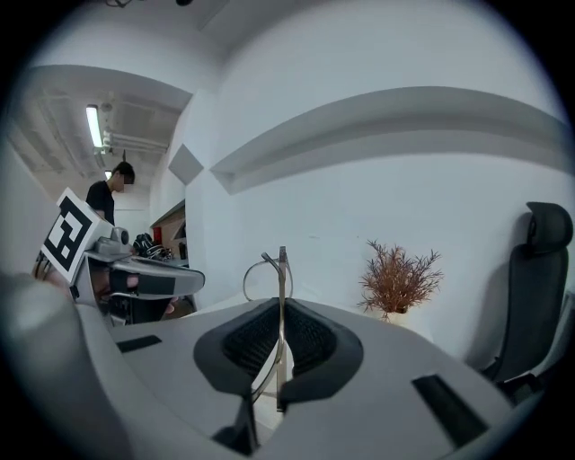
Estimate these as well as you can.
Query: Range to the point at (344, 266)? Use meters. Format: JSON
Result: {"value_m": 0.48}
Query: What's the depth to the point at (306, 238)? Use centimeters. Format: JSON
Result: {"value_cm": 57}
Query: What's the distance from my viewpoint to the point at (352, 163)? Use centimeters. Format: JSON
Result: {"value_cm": 44}
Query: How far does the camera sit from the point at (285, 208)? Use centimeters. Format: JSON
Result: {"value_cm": 62}
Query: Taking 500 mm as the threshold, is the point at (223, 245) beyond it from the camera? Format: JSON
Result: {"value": true}
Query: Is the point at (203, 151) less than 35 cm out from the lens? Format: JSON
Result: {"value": false}
